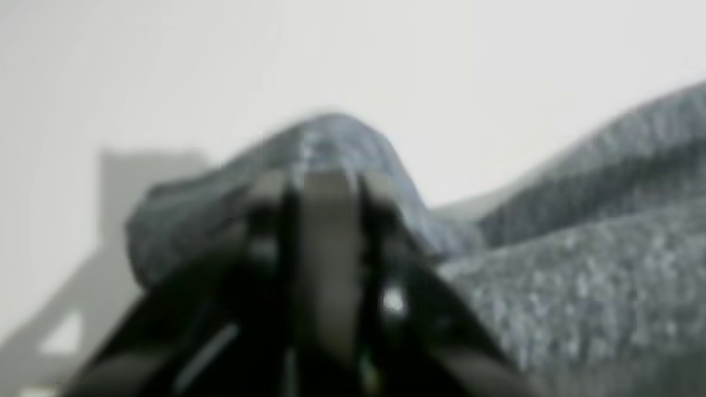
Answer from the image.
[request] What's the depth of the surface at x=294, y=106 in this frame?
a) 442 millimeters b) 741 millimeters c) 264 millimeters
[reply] c)
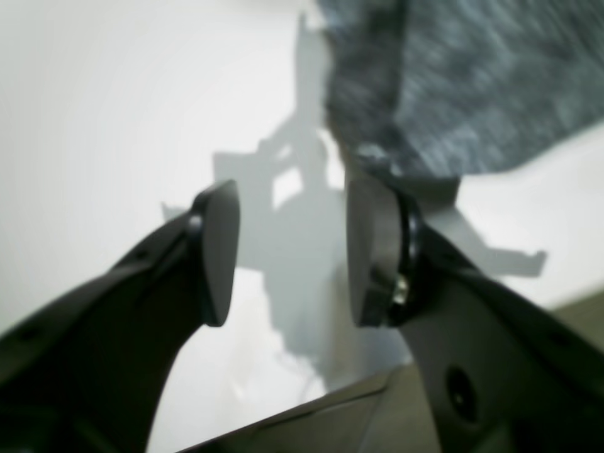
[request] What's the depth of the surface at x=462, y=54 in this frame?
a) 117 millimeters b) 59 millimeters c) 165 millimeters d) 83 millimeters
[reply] a)
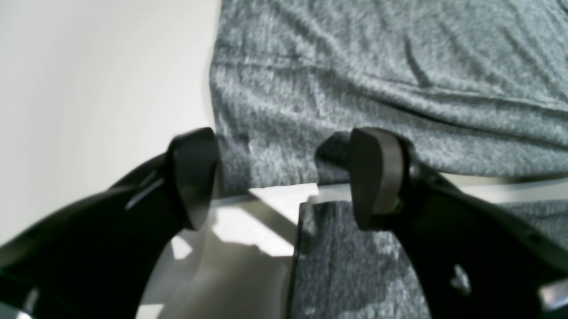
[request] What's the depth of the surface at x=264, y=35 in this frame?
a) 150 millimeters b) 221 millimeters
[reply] a)
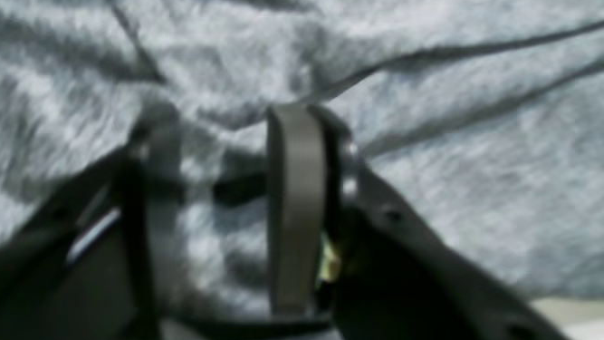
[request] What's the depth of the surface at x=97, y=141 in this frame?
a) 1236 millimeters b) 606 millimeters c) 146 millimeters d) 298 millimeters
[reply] c)
